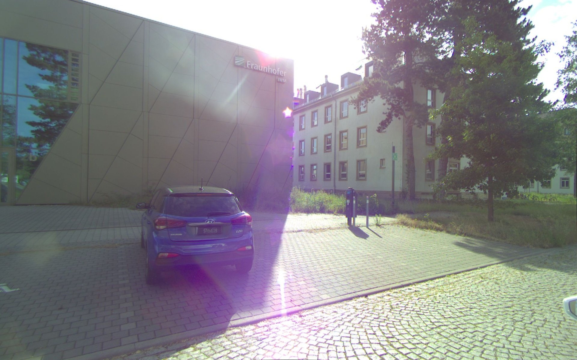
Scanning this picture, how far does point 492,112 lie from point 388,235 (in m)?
6.09

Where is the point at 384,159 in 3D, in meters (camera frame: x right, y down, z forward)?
(9.19, -2.13, 29.00)

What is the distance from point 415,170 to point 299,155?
17.6m

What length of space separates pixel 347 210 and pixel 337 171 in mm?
24149

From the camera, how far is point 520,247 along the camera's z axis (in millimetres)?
8006

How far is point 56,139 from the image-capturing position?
14373mm

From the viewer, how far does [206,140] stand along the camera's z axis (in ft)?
59.5

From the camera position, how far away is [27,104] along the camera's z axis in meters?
31.0

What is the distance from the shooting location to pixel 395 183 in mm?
27824

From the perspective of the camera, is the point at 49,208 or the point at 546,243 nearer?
the point at 546,243

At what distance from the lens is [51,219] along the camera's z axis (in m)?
9.67

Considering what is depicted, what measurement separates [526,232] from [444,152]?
14.7ft

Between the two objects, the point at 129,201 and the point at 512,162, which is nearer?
the point at 512,162

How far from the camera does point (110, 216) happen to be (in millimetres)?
10624

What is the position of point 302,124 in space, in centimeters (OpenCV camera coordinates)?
(169, -834, 4404)

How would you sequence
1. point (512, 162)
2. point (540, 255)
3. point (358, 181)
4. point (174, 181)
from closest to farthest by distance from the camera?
point (540, 255)
point (512, 162)
point (174, 181)
point (358, 181)

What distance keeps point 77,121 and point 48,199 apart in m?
3.86

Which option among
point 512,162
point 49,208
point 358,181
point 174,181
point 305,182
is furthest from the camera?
point 305,182

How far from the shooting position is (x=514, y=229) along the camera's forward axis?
9288 millimetres

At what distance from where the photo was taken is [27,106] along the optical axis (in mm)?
31081

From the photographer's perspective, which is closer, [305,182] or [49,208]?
[49,208]

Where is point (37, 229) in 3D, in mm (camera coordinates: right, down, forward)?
(-6998, 1253, 8180)

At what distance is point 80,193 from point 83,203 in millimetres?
1045
